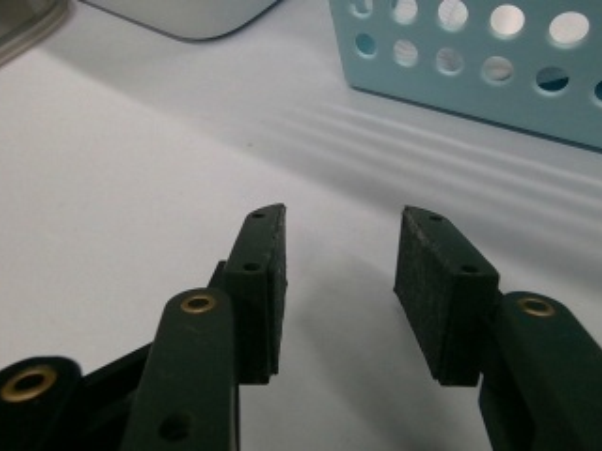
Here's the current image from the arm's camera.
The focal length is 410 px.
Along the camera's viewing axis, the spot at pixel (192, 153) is 16 cm out.
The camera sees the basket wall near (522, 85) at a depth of 12 cm.
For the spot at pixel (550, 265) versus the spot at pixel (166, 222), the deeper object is the spot at pixel (166, 222).
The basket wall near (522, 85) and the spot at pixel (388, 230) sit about 6 cm from each other.
